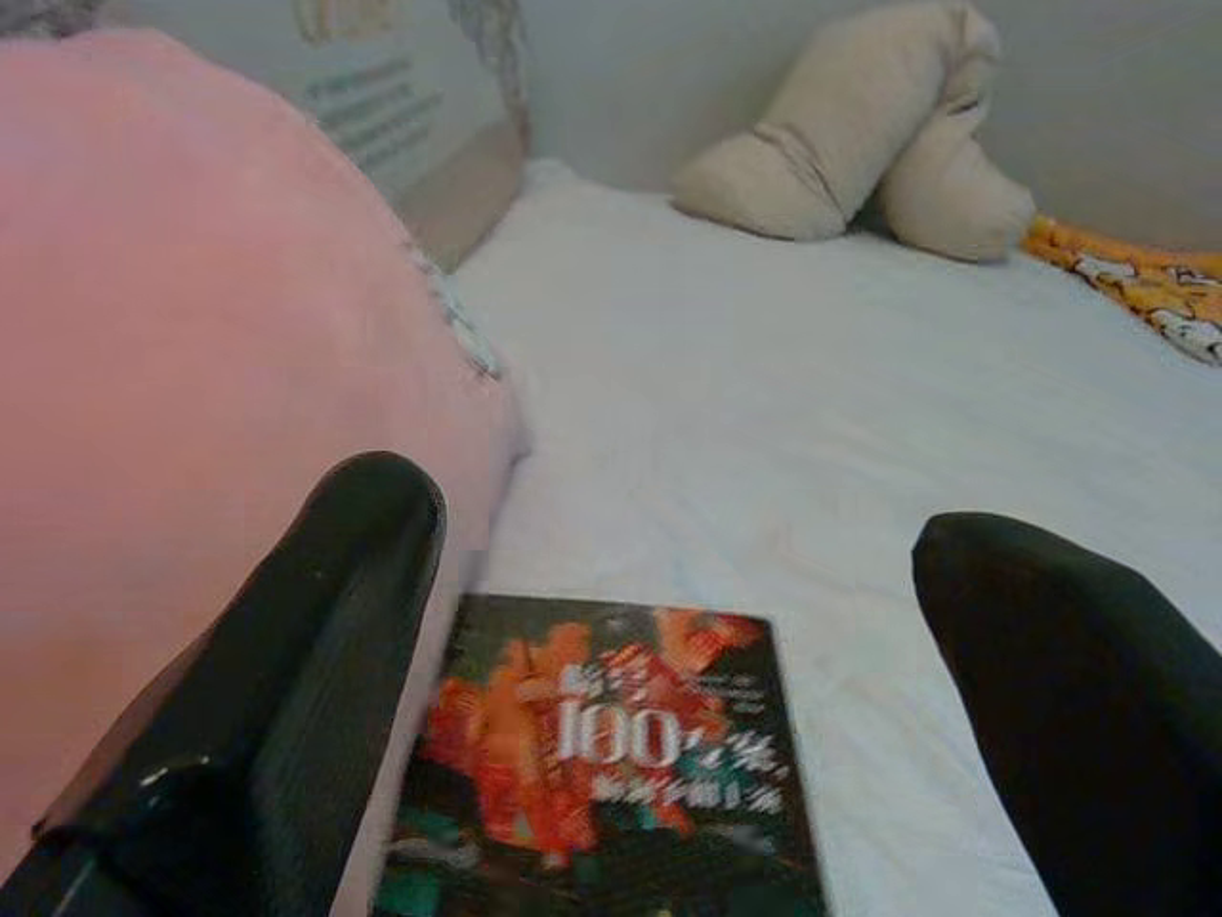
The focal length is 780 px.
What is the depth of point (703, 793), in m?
0.27
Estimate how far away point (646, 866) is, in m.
0.25
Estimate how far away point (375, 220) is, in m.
0.31
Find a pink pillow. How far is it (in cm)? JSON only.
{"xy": [226, 325], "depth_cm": 19.1}
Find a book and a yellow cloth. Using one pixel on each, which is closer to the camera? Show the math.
Book: pixel (604, 768), depth ≈ 27.8 cm
Yellow cloth: pixel (1169, 287), depth ≈ 104.8 cm
Depths: 27.8 < 104.8
Closer to the camera: book
